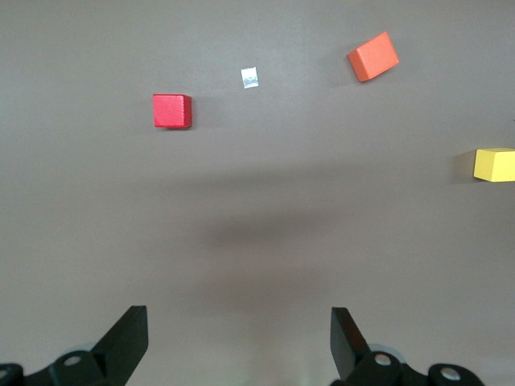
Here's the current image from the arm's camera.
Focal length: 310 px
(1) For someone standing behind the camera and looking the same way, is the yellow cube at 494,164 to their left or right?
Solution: right
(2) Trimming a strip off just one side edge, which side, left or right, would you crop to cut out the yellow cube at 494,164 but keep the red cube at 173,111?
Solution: right
